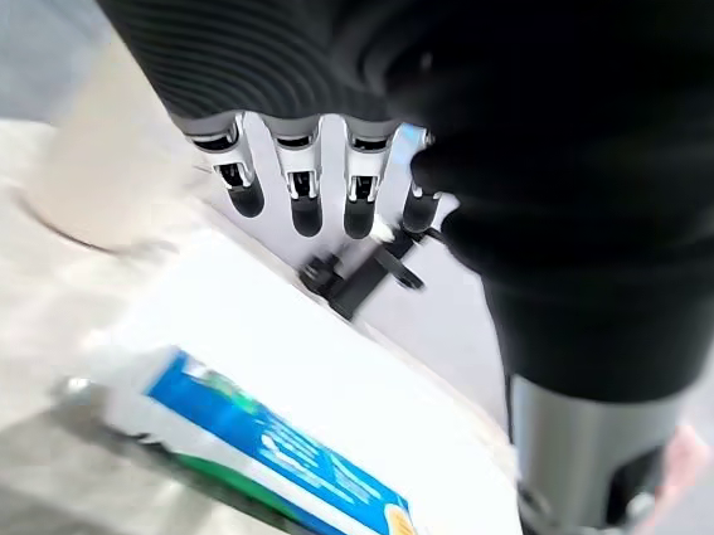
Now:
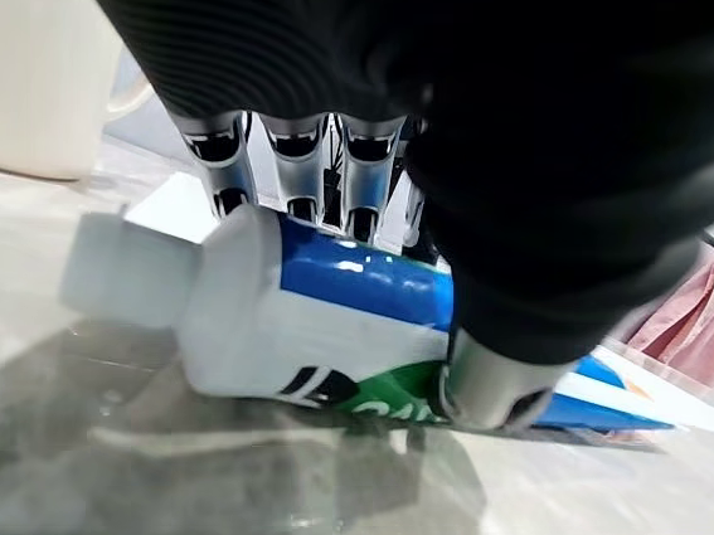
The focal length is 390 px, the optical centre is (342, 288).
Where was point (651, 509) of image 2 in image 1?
out of view
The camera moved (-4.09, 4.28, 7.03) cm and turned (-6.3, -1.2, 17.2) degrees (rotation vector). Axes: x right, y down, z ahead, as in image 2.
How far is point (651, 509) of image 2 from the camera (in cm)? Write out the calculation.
Same point in image 1: out of view, so can't triangulate
Depth by eye: about 15.6 cm
